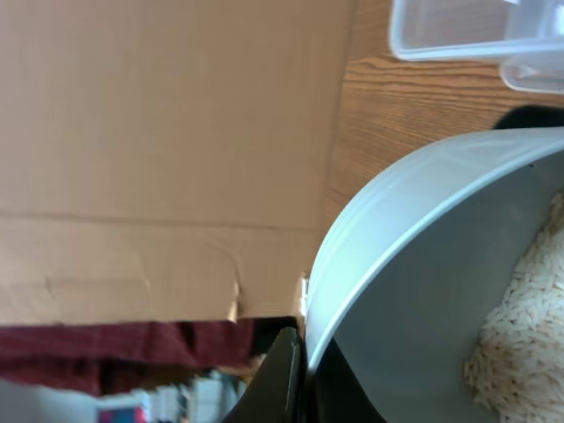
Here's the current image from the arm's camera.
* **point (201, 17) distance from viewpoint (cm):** 42.7
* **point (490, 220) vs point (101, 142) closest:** point (490, 220)
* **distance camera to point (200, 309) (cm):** 56.7
